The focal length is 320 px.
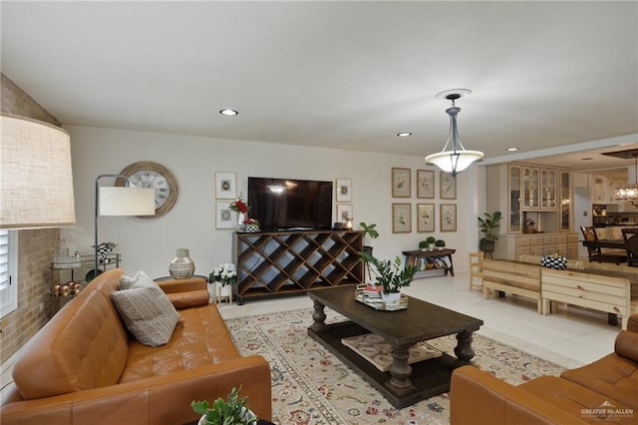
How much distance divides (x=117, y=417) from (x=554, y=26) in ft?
9.58

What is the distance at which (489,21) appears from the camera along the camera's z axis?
1.85 metres

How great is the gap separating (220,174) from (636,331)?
4.58m

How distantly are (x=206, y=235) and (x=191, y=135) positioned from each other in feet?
4.78

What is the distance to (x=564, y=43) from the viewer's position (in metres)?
2.07

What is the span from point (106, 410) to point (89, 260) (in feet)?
11.6

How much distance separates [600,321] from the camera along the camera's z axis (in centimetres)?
373

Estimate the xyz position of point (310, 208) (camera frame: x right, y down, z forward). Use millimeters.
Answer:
(-140, -74, 5250)

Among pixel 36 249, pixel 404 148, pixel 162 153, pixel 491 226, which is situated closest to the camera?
pixel 36 249

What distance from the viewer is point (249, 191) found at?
15.9 feet

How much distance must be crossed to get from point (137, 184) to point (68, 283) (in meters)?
1.44

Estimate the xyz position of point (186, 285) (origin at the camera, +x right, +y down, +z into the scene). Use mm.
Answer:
(-1276, 708, 3076)

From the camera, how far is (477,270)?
642cm

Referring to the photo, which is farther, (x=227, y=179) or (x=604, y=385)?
(x=227, y=179)

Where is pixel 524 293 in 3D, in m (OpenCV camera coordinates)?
(2.71, 1.07, 4.20)

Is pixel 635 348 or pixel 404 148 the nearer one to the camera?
pixel 635 348

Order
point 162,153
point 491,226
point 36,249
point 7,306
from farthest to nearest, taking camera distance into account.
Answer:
point 491,226 → point 162,153 → point 36,249 → point 7,306

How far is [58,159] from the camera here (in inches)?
35.2

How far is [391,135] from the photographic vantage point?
15.0 ft

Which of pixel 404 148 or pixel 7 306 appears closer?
pixel 7 306

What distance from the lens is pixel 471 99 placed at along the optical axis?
3.09 metres

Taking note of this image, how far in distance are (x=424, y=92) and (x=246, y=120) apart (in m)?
2.05

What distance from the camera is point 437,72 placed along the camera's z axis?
251 cm
